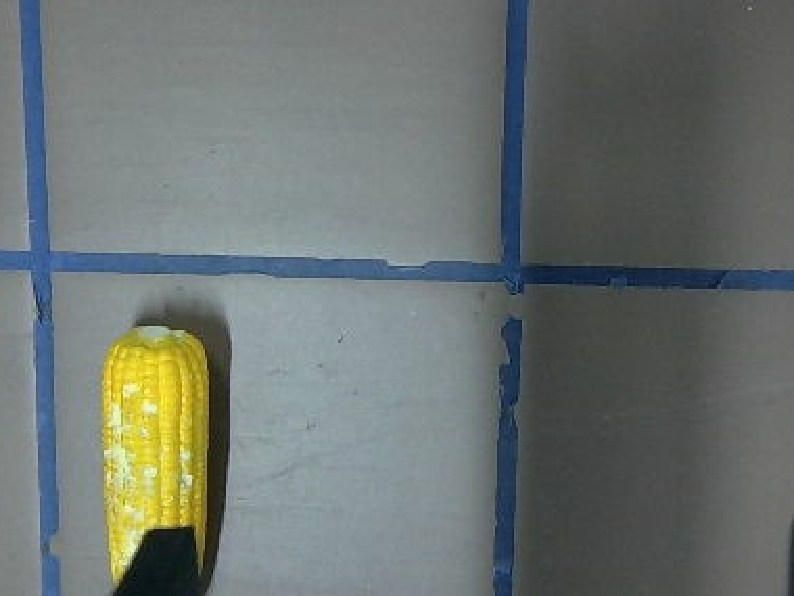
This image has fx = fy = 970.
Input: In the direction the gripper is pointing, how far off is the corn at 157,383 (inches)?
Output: 11.2
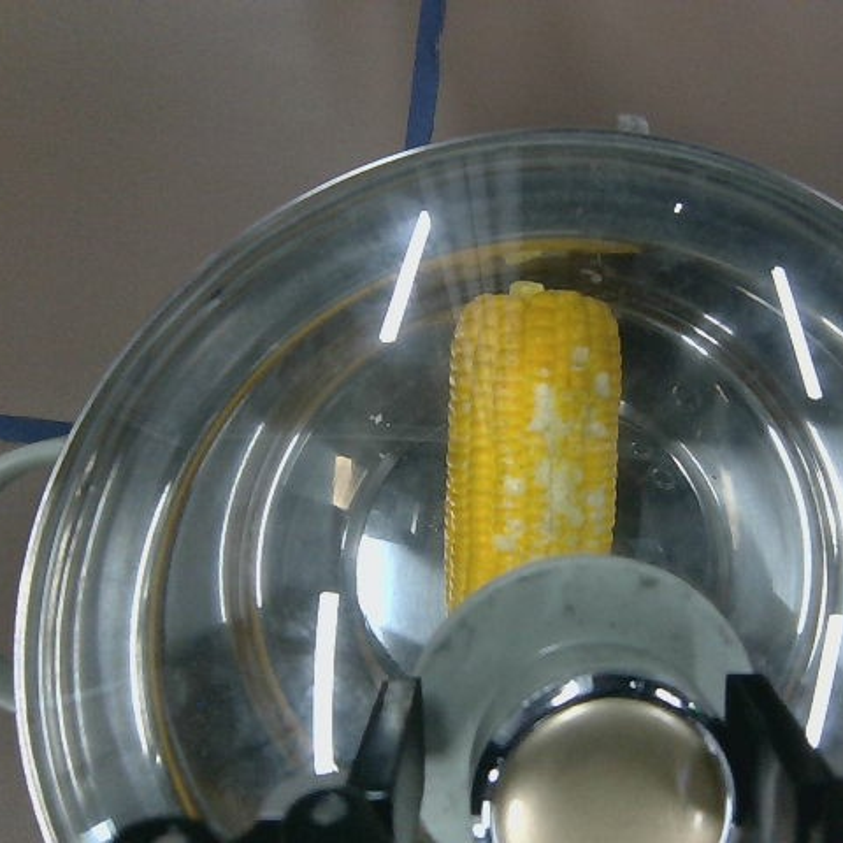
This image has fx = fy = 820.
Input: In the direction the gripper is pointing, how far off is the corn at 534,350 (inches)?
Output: 2.8
